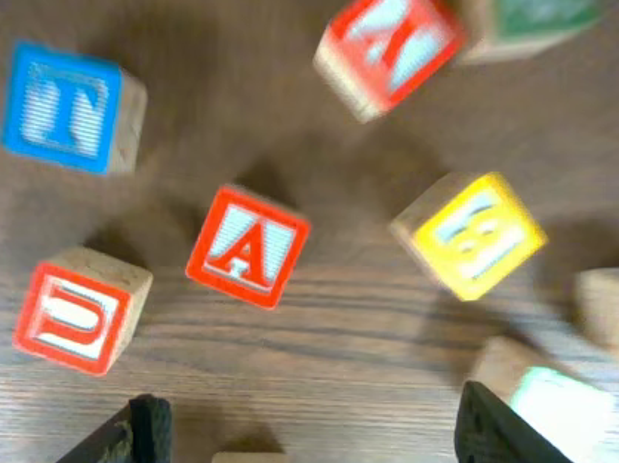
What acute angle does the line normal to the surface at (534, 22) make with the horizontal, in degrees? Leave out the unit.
79
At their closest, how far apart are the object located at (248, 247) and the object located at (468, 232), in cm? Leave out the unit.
3
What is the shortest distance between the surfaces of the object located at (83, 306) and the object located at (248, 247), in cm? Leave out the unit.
2
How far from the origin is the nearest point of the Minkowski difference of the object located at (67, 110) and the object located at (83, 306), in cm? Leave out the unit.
3
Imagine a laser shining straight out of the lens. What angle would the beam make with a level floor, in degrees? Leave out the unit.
81
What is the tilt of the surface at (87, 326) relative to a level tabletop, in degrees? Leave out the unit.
1
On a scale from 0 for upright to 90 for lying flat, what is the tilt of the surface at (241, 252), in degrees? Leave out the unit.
90
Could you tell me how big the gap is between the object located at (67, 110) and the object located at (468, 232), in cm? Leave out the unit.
9
